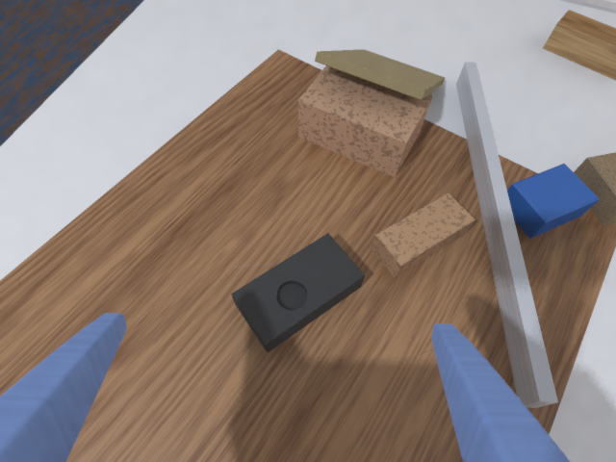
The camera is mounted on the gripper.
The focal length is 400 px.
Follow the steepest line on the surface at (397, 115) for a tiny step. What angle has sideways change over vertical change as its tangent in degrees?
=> 90
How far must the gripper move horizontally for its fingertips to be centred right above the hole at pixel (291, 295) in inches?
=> 1.7
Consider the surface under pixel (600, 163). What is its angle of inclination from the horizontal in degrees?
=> 1
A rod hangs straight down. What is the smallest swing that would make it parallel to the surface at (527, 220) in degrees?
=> 0
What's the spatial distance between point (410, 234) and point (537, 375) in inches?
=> 3.9
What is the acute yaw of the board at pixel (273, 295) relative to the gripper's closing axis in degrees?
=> 38
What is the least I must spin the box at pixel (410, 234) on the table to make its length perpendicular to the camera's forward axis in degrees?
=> 33
